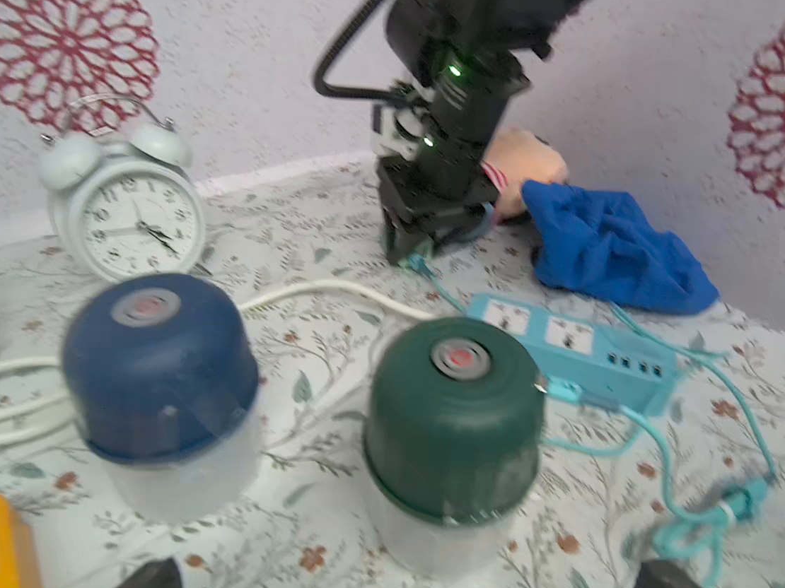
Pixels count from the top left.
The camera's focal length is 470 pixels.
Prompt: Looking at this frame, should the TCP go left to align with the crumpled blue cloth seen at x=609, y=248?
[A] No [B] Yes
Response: A

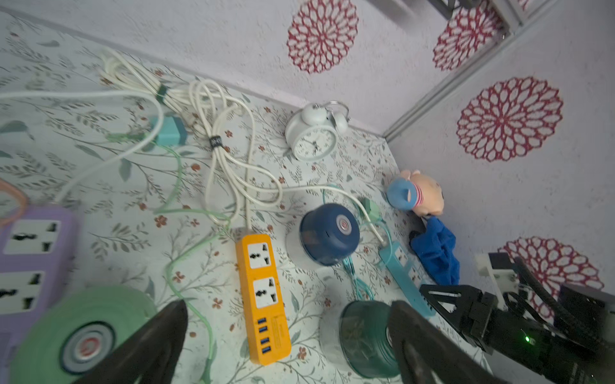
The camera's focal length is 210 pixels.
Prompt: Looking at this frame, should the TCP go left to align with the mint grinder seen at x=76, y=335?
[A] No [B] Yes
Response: B

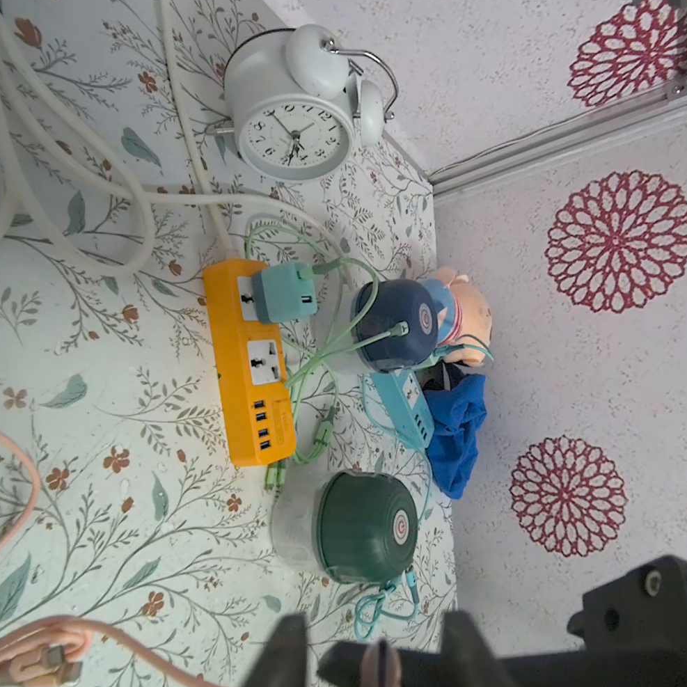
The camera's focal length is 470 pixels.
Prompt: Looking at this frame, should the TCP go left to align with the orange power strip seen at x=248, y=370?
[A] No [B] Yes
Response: B

